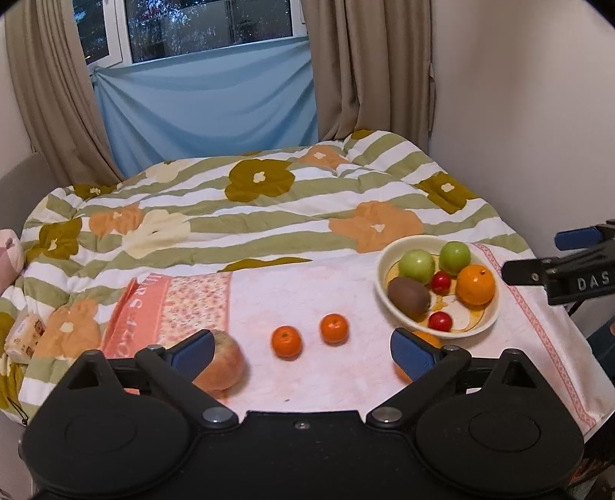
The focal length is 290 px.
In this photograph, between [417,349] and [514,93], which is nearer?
[417,349]

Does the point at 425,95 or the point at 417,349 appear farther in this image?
the point at 425,95

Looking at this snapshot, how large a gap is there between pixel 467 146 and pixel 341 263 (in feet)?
3.591

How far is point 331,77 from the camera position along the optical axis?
1.072 meters

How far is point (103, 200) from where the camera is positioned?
1.016m

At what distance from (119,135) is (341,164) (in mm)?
1193

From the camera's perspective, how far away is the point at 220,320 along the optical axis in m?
0.383

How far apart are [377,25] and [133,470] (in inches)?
56.94

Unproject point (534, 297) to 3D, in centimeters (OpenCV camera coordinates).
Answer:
(38.3, 5.0, 36.0)

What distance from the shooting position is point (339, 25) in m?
0.874

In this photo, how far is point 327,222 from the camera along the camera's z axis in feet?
2.705

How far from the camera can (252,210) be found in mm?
885

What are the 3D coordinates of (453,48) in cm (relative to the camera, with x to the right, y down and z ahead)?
(68.9, -100.3, 89.0)

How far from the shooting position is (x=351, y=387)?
0.994 feet

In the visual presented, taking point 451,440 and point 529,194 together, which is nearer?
point 451,440

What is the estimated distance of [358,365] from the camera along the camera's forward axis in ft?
1.061

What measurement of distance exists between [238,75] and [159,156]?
60.5 centimetres
